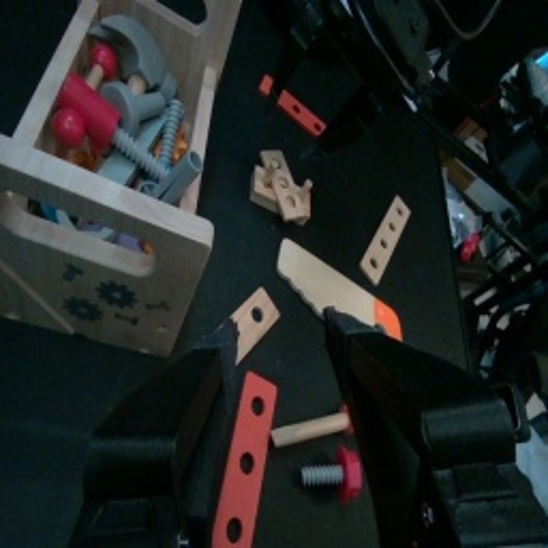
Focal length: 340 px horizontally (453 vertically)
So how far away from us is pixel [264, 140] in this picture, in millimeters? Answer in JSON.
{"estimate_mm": 409}
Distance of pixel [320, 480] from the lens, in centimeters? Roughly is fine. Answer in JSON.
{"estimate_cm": 27}
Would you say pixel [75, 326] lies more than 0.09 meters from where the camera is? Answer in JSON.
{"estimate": true}
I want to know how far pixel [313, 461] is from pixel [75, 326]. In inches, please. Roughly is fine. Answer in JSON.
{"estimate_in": 8}
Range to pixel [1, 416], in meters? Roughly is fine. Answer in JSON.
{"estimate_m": 0.21}
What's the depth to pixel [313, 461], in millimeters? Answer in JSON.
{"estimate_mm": 287}
